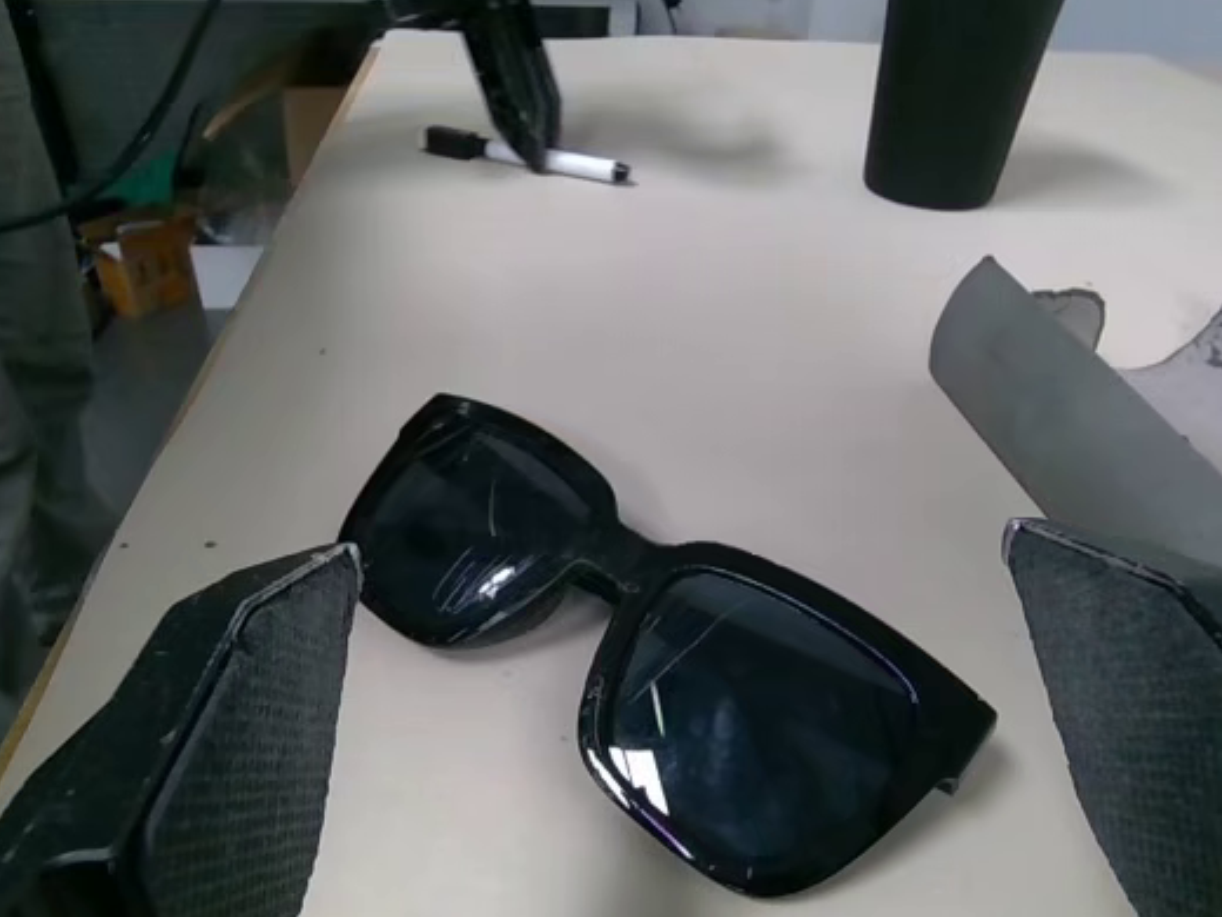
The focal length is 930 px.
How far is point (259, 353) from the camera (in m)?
0.282
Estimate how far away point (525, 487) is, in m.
0.193
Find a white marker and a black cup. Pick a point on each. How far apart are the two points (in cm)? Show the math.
White marker: pixel (447, 142), depth ≈ 43.7 cm
Black cup: pixel (969, 24), depth ≈ 35.7 cm
Offset across the image ≈ 21.5 cm
Depth offset = 43.7 − 35.7 = 8.0 cm
Total distance = √(offset across the image² + depth offset²) = √(21.5² + 8.0²) = 22.9 cm
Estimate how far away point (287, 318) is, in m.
0.303
